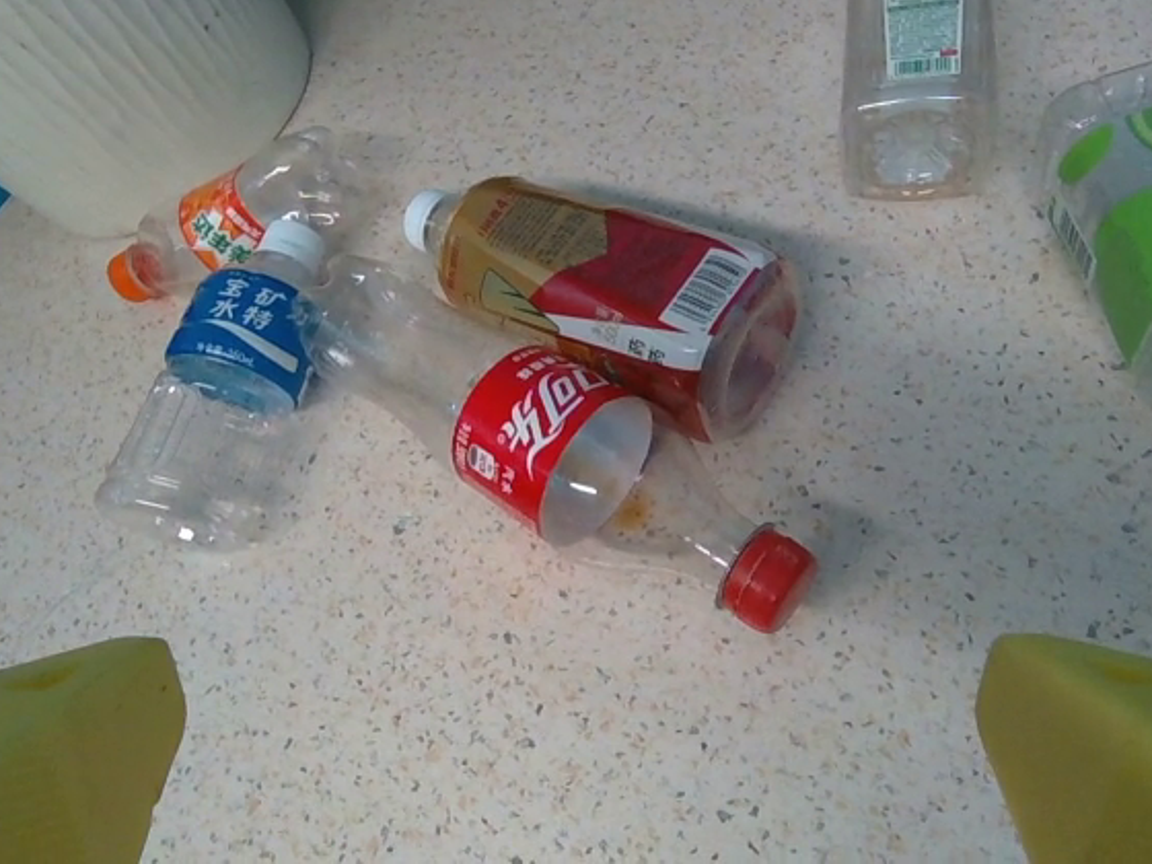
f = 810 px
How wide should I open the fingers to get around the red cap at <770, 577>?
Around 2.3 cm.
Say the depth of the red cap at <770, 577>.
Around 24.2 cm.
how far away is the bottle at <920, 42> from the camera in this shot
Around 31.2 cm.
